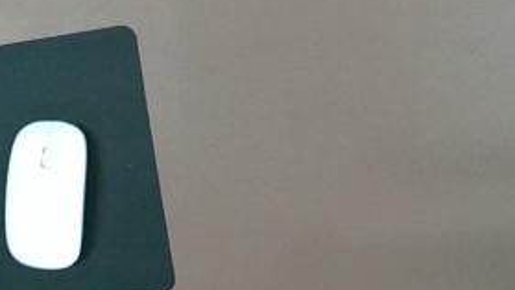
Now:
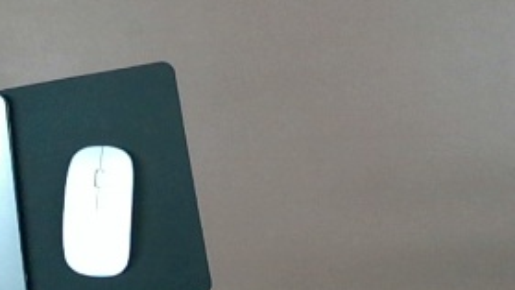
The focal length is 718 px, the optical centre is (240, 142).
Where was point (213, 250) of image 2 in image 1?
[177, 242]
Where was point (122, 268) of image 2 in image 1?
[74, 260]
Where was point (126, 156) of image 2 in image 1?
[79, 133]
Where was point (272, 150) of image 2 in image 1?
[246, 129]
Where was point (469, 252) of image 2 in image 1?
[472, 251]
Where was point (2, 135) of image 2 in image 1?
out of view
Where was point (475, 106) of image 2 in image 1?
[483, 82]
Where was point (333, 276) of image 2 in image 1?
[313, 274]
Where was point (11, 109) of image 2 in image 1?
out of view
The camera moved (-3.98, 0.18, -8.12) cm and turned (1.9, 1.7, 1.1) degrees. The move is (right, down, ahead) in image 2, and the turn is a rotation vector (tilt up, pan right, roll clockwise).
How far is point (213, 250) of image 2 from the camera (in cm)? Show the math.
Match in image 1: (177, 242)
Lens distortion: small
Corrected for the turn = (177, 242) rotated by (-1.9, -1.7, -1.1) degrees = (157, 268)
Disparity in x = 157 − 213 = -56 px
Pixels from centre = 157 − 240 = -83 px
Depth = (focal length × move right − pixels from centre × move ahead) / disparity = (718 × (-3.98) − (-83) × (-8.12)) / (-56) = (-2857.64 − 673.96) / (-56) = -3531.6 / (-56) = 63.1 cm
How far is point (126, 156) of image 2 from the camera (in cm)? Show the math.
Match in image 1: (79, 133)
Lens distortion: small
Corrected for the turn = (79, 133) rotated by (-1.9, -1.7, -1.1) degrees = (57, 160)
Disparity in x = 57 − 126 = -69 px
Pixels from centre = 57 − 240 = -183 px
Depth = (focal length × move right − pixels from centre × move ahead) / disparity = (718 × (-3.98) − (-183) × (-8.12)) / (-69) = (-2857.64 − 1485.96) / (-69) = -4343.6 / (-69) = 63.0 cm
